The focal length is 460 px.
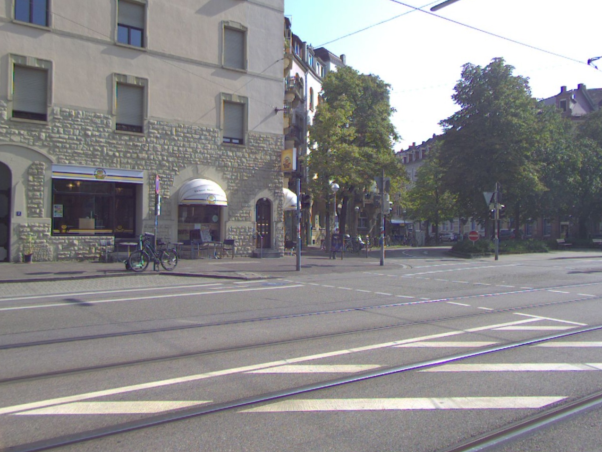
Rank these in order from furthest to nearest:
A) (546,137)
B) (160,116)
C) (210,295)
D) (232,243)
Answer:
(546,137) → (232,243) → (160,116) → (210,295)

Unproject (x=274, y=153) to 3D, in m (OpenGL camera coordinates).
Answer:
(-1.40, 3.46, -23.10)

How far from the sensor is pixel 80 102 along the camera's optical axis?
17375 millimetres

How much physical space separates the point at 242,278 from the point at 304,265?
406 cm

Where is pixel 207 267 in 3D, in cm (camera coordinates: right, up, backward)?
(-328, -139, -1600)

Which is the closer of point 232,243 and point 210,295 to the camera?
point 210,295

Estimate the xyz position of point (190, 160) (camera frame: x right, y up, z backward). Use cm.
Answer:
(-493, 282, -2028)

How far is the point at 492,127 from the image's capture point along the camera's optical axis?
111ft

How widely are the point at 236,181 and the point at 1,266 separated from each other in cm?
1072

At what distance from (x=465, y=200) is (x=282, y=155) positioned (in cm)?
1969

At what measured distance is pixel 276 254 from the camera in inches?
877

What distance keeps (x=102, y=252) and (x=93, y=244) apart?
1.55 ft

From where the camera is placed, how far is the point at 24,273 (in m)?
12.9

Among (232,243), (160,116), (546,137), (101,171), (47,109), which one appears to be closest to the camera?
(47,109)

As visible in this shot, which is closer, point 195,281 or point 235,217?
point 195,281

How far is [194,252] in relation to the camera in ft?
66.8

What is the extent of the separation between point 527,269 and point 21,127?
19.0 m

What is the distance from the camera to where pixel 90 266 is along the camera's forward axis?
1485 cm

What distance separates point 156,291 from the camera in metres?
10.8

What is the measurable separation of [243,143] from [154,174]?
7150 mm

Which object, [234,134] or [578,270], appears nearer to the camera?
[578,270]

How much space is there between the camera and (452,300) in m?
9.74

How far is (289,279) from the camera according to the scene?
558 inches
